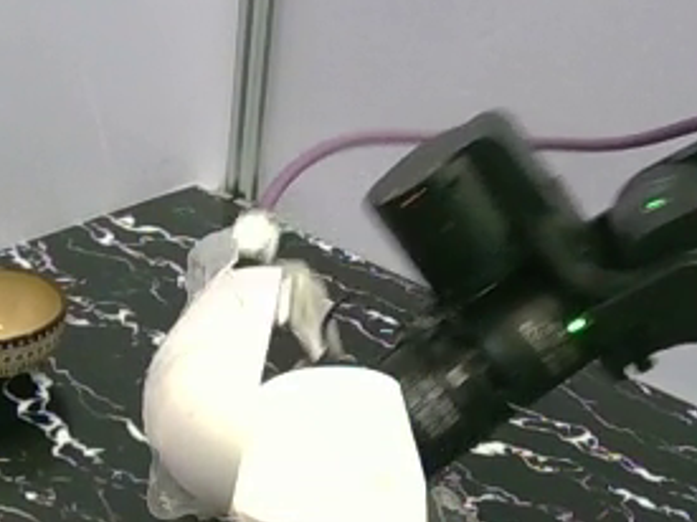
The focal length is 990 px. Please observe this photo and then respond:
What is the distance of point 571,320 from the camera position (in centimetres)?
41.0

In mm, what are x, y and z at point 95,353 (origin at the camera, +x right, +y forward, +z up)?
(-196, 759, -72)

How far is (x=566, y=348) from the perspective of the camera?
0.413 meters

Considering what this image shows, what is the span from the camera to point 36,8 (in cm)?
83.8

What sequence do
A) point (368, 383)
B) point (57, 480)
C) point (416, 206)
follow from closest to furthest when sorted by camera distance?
point (368, 383) < point (416, 206) < point (57, 480)

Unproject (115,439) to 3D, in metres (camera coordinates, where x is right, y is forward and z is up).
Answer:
(-0.160, 0.668, -0.123)

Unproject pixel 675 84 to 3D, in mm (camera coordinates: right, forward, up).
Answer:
(264, 818, 140)

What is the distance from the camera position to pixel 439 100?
0.951m

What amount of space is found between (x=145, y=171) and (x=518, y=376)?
671mm

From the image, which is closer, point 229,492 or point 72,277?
point 229,492

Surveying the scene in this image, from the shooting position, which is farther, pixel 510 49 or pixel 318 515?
pixel 510 49

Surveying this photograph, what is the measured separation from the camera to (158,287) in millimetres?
868

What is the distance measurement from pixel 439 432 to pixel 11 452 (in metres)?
0.349

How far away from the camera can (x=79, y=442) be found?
0.661 meters

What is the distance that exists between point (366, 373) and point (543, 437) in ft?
2.065

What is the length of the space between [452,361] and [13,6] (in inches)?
22.12

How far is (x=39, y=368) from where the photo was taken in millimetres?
732

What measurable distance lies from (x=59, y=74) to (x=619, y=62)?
1.564 ft

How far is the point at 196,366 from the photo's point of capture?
0.412 feet

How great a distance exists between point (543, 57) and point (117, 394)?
462 millimetres

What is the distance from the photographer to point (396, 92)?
0.976 m

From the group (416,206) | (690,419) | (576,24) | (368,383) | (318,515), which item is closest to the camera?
(318,515)
